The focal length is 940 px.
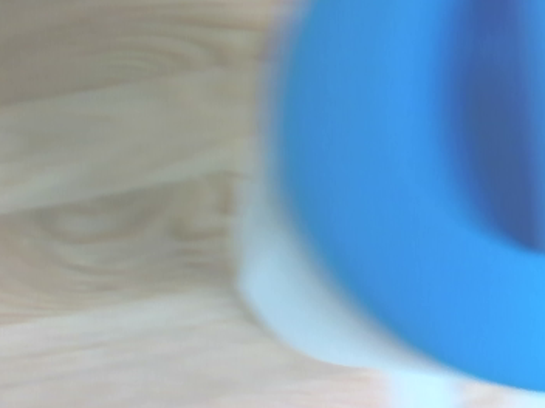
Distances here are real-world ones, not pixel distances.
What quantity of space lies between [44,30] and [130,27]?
0.134ft

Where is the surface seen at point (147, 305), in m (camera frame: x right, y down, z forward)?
(-0.056, 0.046, 0.418)

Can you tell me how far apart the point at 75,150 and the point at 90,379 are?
4.09 inches

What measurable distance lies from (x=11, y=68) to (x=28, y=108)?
2.1 centimetres

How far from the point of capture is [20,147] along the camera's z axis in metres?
0.424

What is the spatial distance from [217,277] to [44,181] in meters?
0.091

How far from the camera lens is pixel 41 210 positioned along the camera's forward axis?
0.420 metres

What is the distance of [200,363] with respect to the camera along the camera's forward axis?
417 millimetres

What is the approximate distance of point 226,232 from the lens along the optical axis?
427 mm

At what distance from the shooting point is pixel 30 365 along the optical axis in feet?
1.343

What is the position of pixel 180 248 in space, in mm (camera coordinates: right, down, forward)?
(-42, 20, 424)

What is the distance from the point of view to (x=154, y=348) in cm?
41.6

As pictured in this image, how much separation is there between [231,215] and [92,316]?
0.254ft

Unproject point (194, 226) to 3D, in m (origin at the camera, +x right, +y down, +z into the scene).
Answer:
(-0.036, 0.010, 0.426)

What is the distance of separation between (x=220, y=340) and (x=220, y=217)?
0.183ft

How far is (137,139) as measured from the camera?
0.430 metres

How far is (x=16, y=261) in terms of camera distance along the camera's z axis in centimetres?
41.5

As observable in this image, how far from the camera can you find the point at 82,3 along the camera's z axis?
0.438m
